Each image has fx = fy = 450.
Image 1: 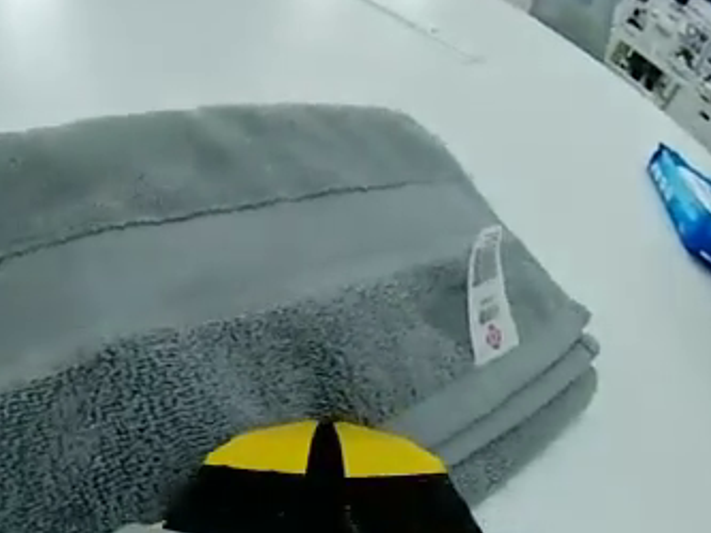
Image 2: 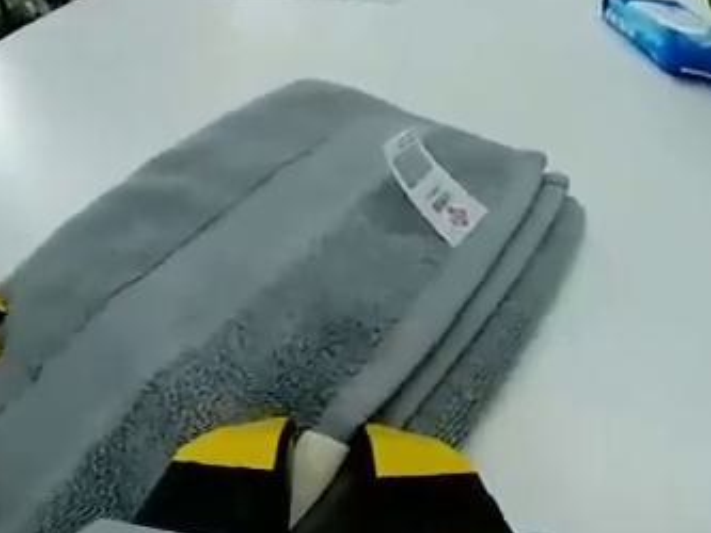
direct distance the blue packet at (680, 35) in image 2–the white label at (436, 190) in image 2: 31.6 centimetres
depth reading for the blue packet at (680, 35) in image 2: 27.5 centimetres
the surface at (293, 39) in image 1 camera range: 30.2 centimetres
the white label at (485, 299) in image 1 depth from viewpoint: 15.3 centimetres
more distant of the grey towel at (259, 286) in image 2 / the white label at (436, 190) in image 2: the white label
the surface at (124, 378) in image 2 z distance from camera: 12.4 centimetres
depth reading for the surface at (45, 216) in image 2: 20.5 centimetres
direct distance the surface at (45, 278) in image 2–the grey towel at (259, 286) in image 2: 10.4 centimetres
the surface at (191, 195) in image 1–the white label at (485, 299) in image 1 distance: 10.9 centimetres
